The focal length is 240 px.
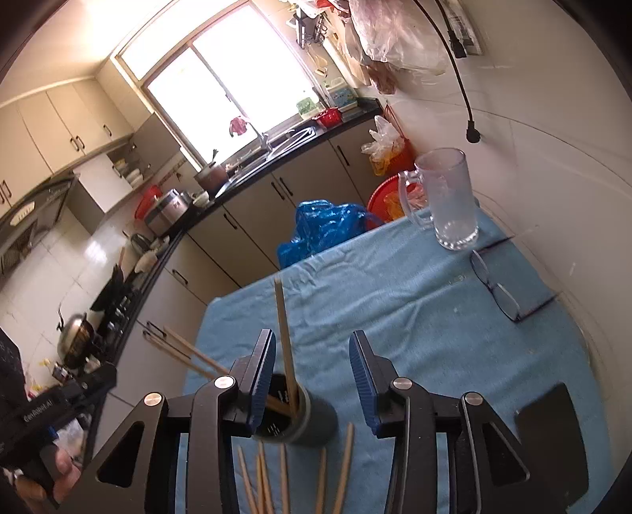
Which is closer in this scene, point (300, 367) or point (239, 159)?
point (300, 367)

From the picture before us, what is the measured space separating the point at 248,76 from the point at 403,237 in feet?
5.765

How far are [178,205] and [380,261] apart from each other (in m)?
1.489

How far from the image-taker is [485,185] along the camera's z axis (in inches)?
20.33

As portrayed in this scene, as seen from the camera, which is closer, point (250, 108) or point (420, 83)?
point (420, 83)

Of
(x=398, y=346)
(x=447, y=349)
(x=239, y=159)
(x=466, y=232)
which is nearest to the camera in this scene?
(x=447, y=349)

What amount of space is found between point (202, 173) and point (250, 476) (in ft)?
5.823

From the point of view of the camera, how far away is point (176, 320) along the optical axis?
1.125 metres

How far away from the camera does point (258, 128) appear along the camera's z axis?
1.645 metres

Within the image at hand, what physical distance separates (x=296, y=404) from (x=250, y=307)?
33.7 centimetres

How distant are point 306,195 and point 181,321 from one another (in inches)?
39.53

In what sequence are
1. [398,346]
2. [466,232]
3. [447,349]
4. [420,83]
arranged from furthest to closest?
[420,83] → [466,232] → [398,346] → [447,349]

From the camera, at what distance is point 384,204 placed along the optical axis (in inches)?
32.61

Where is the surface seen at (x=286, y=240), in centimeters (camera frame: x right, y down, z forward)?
(-18.9, -10.5, 156.5)

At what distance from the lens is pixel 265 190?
135.2 cm

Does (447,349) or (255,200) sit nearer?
(447,349)

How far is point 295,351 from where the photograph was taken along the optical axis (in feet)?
1.242

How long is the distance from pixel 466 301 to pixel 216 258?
5.332ft

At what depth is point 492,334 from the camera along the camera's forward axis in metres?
0.236

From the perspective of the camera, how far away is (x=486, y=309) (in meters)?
0.262

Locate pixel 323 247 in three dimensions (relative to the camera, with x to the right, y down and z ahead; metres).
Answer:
(0.020, -0.025, 0.683)

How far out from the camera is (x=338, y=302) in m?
0.412

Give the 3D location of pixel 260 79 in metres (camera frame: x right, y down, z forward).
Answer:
(-0.398, -1.327, 1.423)
